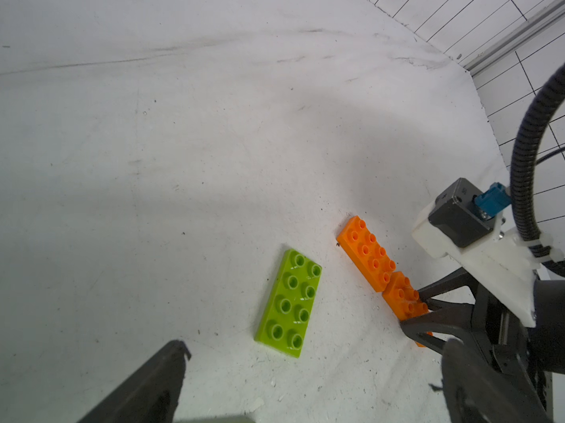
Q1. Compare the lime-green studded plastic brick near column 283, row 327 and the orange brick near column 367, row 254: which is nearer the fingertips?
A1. lime-green studded plastic brick

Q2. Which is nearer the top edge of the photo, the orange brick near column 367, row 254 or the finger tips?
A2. the orange brick near column 367, row 254

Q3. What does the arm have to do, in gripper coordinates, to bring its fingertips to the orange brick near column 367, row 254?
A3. right 0.060 m, then down 0.064 m, then forward 0.132 m

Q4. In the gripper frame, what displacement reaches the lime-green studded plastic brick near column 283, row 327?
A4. left 0.012 m, then down 0.061 m, then forward 0.058 m

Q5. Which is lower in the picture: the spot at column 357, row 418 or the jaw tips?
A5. the spot at column 357, row 418

